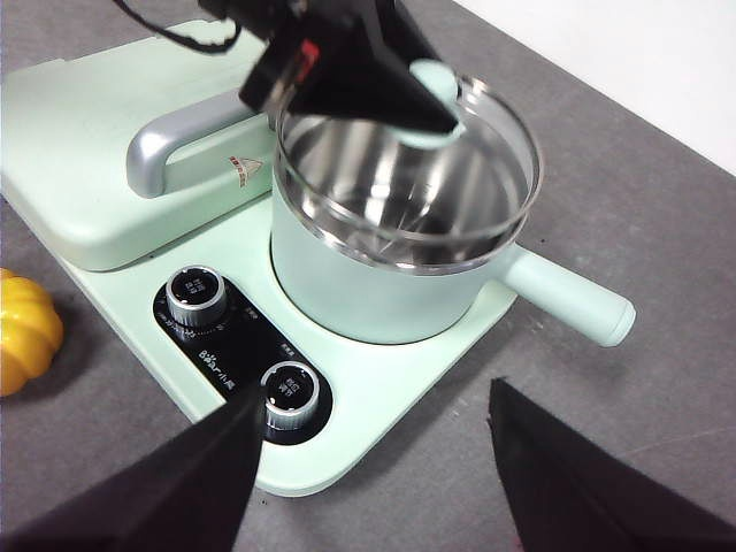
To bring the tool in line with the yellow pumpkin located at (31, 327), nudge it left.
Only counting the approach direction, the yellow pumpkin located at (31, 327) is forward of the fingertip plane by 17.4cm.
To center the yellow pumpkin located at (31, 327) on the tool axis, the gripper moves 20.7cm left and 7.0cm down.
